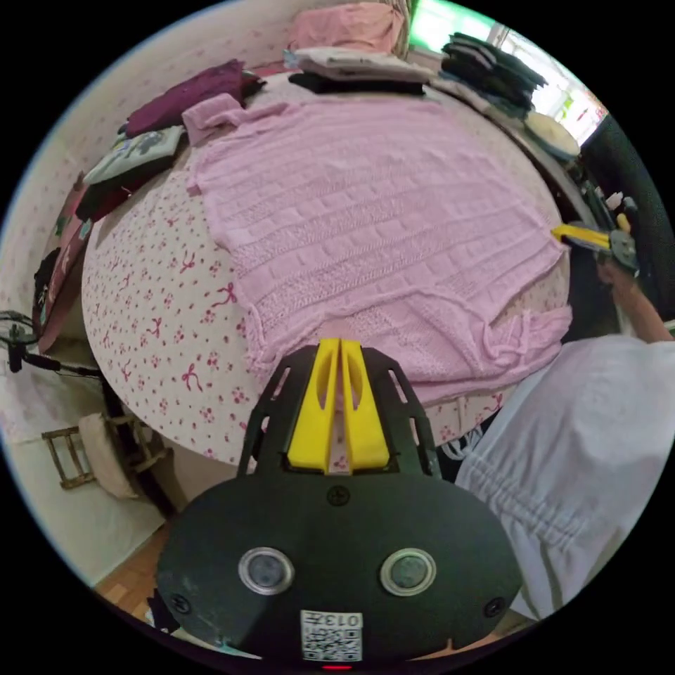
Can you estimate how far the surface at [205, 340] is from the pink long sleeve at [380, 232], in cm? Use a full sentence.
The distance from the pink long sleeve at [380, 232] to the surface at [205, 340] is 21.6 cm.
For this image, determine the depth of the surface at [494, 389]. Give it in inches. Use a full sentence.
The z-distance from the camera to the surface at [494, 389] is 7.1 in.
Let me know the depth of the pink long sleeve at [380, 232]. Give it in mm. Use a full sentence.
Seen from the camera, the pink long sleeve at [380, 232] lies at a depth of 191 mm.
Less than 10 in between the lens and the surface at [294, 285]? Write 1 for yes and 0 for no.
1
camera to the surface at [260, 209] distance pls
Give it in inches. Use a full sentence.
The estimated depth of the surface at [260, 209] from the camera is 7.6 in.
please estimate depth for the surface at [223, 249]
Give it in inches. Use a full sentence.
The camera is separated from the surface at [223, 249] by 7.4 in.
